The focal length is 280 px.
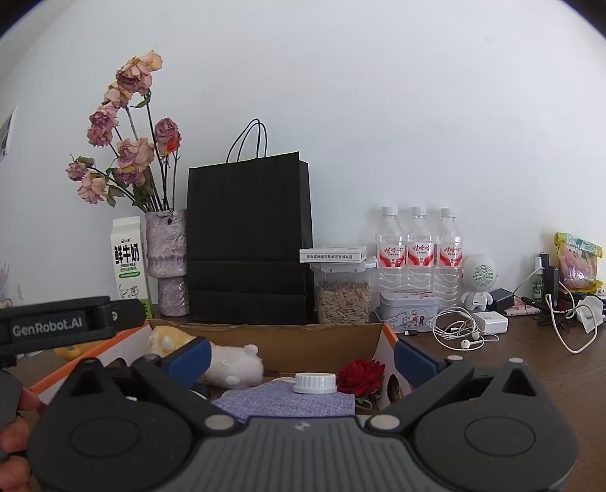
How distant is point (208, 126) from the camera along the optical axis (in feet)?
1.985

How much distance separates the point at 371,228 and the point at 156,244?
465 mm

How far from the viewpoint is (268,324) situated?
0.536 metres

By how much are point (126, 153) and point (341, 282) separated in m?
0.485

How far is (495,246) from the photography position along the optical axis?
53.5 centimetres

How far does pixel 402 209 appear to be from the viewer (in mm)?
557

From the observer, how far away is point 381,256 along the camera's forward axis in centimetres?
54.2

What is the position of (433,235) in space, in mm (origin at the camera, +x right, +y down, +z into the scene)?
(268, -77, 536)

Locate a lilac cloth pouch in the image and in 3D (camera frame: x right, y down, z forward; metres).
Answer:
(288, 401), at (-0.012, 0.096, 0.195)

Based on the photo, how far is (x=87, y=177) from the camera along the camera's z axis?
0.447 m

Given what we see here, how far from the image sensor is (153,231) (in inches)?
21.42

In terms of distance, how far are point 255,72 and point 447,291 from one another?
67.8 centimetres

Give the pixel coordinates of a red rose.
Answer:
[360, 375]

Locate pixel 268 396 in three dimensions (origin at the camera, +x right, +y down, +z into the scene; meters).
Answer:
(-0.028, 0.095, 0.203)

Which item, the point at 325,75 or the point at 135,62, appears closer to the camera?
the point at 135,62

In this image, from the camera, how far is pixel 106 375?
64 millimetres

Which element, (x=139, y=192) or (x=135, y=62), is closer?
(x=135, y=62)

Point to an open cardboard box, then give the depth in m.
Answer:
(326,341), 0.335 m

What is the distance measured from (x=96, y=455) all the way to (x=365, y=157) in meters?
0.620

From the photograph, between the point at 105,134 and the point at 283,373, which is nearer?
the point at 283,373

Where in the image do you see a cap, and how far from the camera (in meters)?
(315, 382), 0.235 meters

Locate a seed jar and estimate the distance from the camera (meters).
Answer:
(344, 295), 0.497 meters
